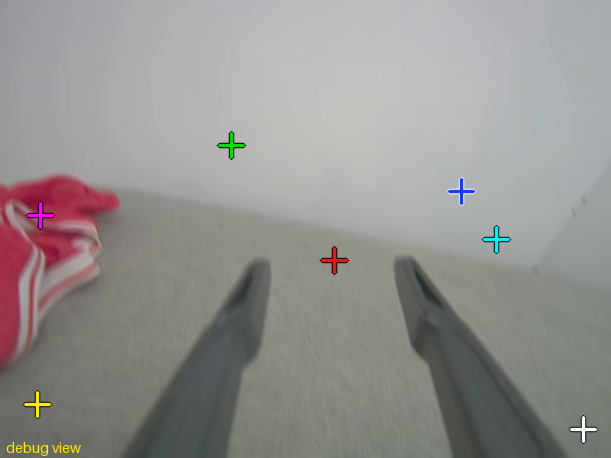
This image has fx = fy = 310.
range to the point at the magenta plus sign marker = 11 inches.
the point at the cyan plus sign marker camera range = 27 inches.
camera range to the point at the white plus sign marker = 10 inches.
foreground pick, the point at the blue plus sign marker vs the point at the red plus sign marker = The point at the red plus sign marker.
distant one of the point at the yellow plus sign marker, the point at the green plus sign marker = The point at the green plus sign marker.
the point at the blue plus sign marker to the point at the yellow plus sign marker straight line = 26 inches.
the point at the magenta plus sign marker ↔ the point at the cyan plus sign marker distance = 31 inches.
